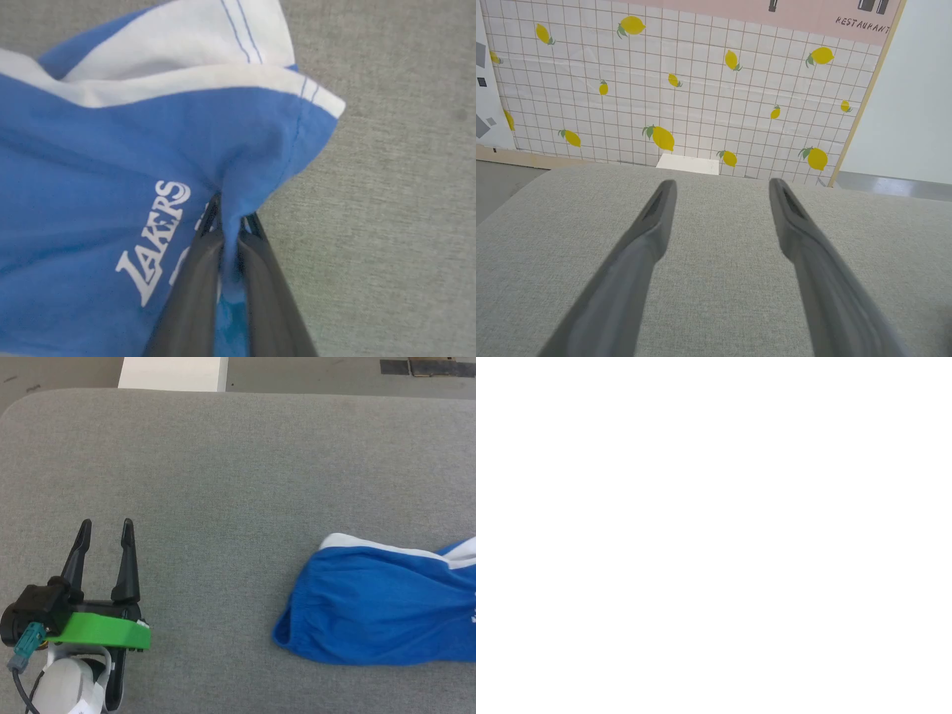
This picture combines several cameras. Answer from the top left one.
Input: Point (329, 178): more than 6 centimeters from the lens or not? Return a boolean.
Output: true
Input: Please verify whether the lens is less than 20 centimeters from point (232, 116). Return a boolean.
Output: true
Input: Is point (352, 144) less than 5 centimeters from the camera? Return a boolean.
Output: false
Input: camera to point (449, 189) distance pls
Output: ~10.4 centimeters
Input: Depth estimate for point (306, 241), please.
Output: ~10.4 centimeters
